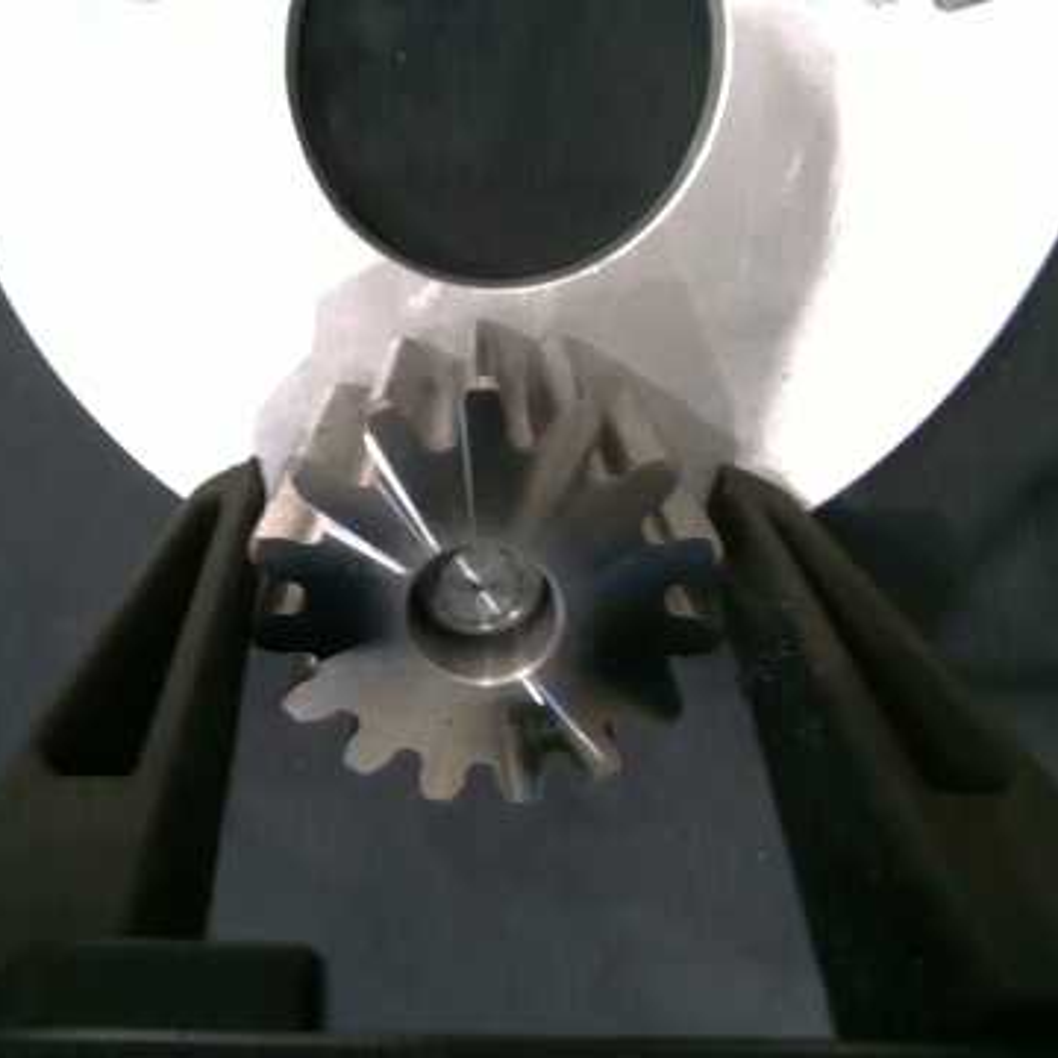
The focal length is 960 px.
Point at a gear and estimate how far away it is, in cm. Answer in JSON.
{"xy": [486, 545], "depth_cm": 10.1}
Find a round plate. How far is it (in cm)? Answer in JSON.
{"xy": [806, 295], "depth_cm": 12.0}
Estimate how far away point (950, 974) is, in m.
0.069
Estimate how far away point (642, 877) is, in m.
0.164
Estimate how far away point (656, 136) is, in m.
0.119
